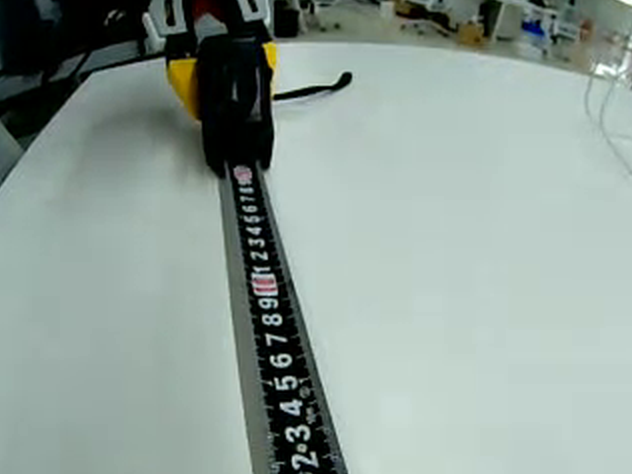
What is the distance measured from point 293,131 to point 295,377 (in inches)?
8.76

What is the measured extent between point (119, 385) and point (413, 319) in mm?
128

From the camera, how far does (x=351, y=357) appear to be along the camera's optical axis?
16.4 cm

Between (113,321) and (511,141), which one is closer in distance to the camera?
(113,321)

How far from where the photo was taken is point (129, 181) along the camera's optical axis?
266 millimetres

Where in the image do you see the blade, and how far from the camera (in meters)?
[279, 367], 0.146 meters

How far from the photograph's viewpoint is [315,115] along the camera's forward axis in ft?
1.14

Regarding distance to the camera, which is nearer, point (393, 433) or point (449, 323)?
point (393, 433)

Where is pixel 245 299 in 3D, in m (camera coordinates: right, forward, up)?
(-0.030, 0.178, -0.026)

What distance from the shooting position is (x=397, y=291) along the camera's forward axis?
194 mm

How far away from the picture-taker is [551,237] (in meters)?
0.24

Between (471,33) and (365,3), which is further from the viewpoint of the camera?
(365,3)

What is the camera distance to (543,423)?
0.462ft

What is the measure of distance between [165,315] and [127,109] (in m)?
0.29

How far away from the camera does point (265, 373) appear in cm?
14.4

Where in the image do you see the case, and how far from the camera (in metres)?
(233, 99), 0.248 metres

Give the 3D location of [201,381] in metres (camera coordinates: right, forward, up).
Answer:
(-0.045, 0.151, -0.054)

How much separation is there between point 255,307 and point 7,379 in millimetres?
118

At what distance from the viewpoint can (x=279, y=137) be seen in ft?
1.02
